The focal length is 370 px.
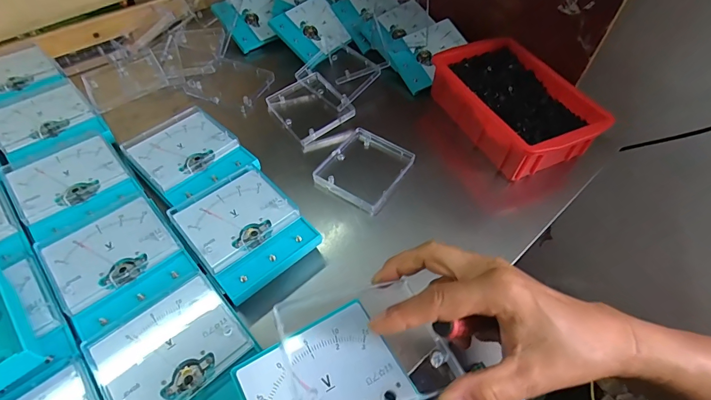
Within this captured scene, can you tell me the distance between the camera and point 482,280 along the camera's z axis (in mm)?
213

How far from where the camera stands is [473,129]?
1.540 feet

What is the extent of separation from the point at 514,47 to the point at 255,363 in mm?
506

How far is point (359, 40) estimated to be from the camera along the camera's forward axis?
1.921 ft

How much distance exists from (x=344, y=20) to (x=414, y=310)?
51.4cm

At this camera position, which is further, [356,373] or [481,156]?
[481,156]

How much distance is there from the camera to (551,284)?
2.652ft

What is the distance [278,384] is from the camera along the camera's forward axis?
0.232 m

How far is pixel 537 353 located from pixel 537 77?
407 mm

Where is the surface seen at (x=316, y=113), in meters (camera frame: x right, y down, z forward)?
(-0.055, -0.120, 0.512)

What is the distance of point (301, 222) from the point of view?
1.184 ft

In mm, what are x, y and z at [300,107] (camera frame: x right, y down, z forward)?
(-77, -128, 513)

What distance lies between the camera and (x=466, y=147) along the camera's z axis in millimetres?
490

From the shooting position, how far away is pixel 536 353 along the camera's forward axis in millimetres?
203

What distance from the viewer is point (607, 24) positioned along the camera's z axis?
0.425 m

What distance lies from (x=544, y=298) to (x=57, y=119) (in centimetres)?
52.5

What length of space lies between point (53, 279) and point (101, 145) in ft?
0.513

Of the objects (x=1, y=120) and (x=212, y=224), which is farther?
(x=1, y=120)

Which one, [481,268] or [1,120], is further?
[1,120]

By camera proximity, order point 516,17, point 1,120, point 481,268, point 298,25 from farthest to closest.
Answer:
1. point 298,25
2. point 516,17
3. point 1,120
4. point 481,268

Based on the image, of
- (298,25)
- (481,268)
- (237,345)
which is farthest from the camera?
(298,25)

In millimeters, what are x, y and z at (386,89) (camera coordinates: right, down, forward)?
(46, -165, 556)

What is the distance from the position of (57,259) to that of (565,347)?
0.396 meters
